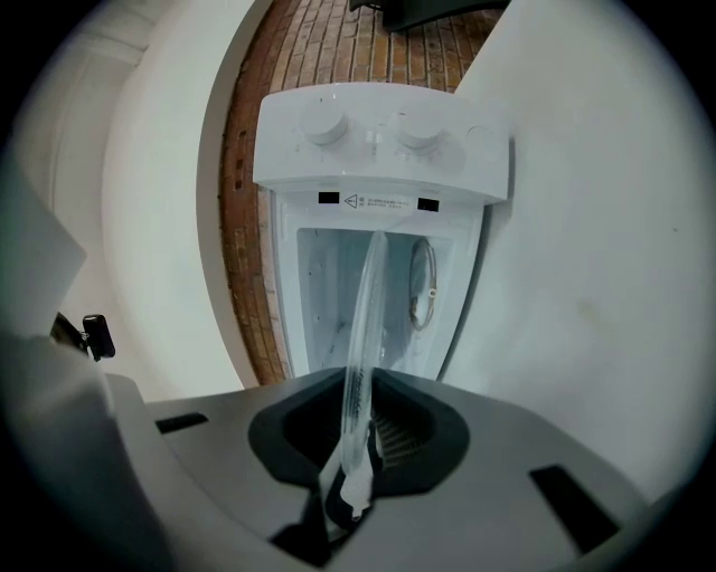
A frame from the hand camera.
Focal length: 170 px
(1) Estimate depth: the spot at (243, 295). Reply in plain English.
Solution: Maybe 61.4 cm.
(2) Guess how far the spot at (320, 167) is from the lens. Reply in plain English.
Solution: 13.0 cm from the camera.
(3) Tell me the distance from the viewpoint to the spot at (471, 246). Reply in plain English.
Solution: Around 18.3 cm.
(4) Who is nearer to the camera, the spot at (294, 257) or the spot at (274, 189)? Reply in plain English.
Solution: The spot at (274, 189) sits closer.
(5) What depth would a depth sensor at the camera report for the spot at (280, 205)? Reply in plain English.
Solution: Approximately 16.5 cm.
(6) What distance separates the spot at (270, 159) from the camera? Reply in plain English.
Solution: Looks like 12.5 cm.
